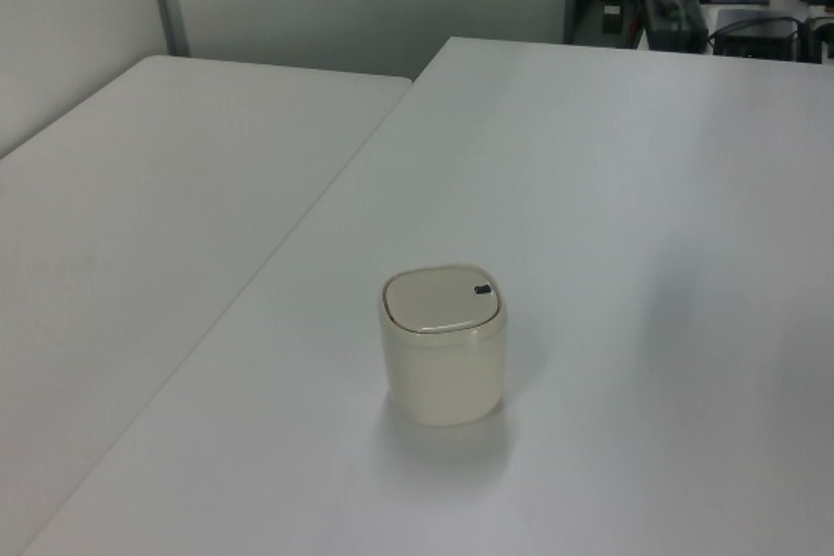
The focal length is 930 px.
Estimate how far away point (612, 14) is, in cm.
103.0
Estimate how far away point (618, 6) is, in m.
1.021
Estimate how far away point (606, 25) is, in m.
1.040
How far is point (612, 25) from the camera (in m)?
1.040
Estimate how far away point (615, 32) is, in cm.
105.0
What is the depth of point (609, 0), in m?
1.003
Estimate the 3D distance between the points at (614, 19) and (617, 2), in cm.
3.3
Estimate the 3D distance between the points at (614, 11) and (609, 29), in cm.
2.1
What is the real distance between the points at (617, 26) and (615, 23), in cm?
0.4
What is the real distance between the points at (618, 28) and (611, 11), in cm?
2.3
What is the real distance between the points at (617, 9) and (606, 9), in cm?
1.5
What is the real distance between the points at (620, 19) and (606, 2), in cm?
4.0
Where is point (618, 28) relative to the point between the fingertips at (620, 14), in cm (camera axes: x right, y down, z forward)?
-1.2, 2.8, -4.2
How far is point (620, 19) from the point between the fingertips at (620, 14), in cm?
5.3
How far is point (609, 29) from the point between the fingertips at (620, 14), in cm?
5.6
